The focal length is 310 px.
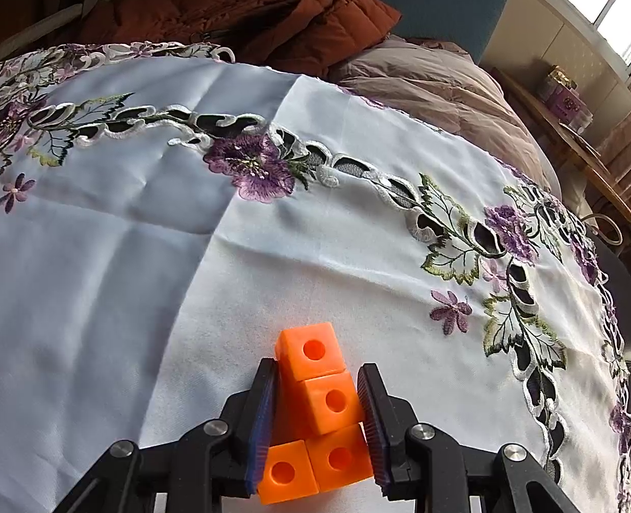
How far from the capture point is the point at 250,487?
6.0 cm

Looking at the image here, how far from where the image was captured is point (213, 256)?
0.137 m

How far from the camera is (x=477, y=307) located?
0.169 m

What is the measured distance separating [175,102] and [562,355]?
13.41 inches

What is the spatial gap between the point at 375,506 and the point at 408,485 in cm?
5.5

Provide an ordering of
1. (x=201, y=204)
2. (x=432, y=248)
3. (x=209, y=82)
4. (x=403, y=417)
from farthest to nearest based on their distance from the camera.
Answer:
(x=209, y=82) > (x=432, y=248) > (x=201, y=204) > (x=403, y=417)

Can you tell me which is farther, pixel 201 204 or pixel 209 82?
pixel 209 82

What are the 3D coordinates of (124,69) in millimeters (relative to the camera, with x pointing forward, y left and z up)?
(212, 174, 179)

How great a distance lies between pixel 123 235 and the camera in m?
0.129

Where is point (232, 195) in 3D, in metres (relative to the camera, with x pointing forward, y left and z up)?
(0.160, 0.043, 0.033)

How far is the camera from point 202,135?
0.595 feet

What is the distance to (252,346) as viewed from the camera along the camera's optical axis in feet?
0.394

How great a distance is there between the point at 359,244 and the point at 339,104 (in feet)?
0.507

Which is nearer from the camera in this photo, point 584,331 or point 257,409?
point 257,409

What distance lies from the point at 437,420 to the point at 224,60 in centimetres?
38.4

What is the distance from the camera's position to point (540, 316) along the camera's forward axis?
18.5cm

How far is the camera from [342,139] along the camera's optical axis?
0.722ft

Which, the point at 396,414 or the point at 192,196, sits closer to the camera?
the point at 396,414

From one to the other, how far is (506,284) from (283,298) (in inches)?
6.21

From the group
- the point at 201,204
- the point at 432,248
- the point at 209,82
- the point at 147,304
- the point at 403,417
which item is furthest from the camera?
the point at 209,82

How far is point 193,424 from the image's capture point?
0.095 metres

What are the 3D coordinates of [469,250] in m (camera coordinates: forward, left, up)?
(0.194, -0.103, 0.006)

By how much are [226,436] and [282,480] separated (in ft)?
0.101
